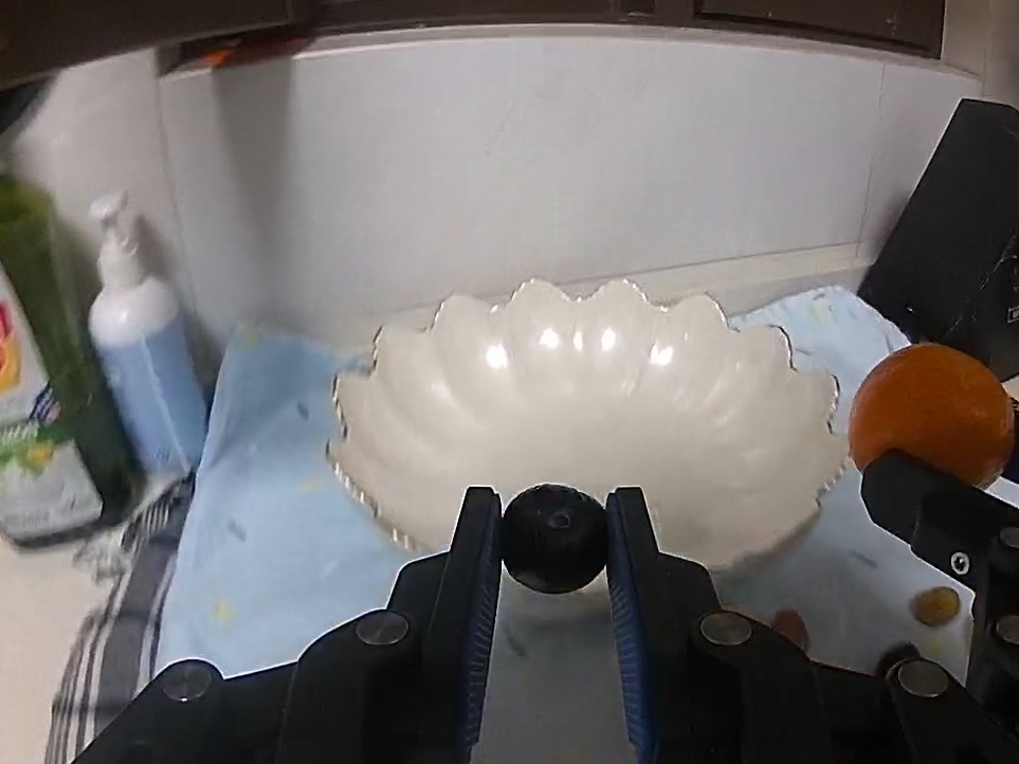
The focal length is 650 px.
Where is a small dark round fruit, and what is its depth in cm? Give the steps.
Pixel: (550, 530)
Edge pixels: (553, 485), (553, 593)
Span in the image = 593 − 485 = 108 px
True span ≈ 2.1 cm
Depth = focal length × true span / span in the image = 650 × 2.1 / 108 = 12.6 cm
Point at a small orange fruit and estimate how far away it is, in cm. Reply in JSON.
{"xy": [932, 402], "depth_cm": 13.4}
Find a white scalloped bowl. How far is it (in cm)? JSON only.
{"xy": [598, 392], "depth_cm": 45.4}
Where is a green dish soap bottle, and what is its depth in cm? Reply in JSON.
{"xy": [4, 353], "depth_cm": 25.3}
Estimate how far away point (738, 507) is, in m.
0.349
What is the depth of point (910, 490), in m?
0.126
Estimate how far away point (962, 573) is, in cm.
10.4
